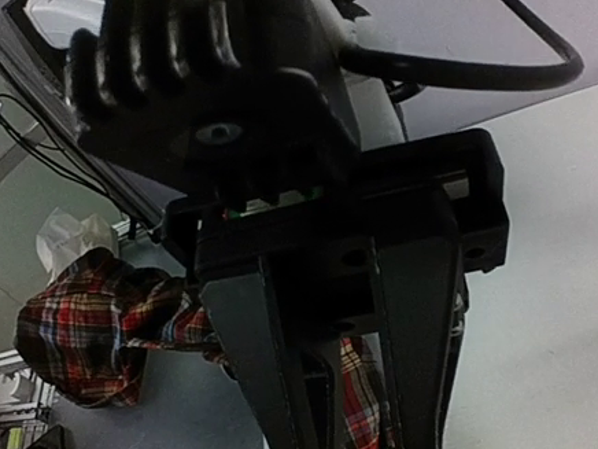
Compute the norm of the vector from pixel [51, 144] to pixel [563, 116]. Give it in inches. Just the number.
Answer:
29.0
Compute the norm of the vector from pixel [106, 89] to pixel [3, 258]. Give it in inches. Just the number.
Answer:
64.8
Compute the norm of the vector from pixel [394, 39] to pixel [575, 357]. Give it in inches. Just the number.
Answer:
16.8
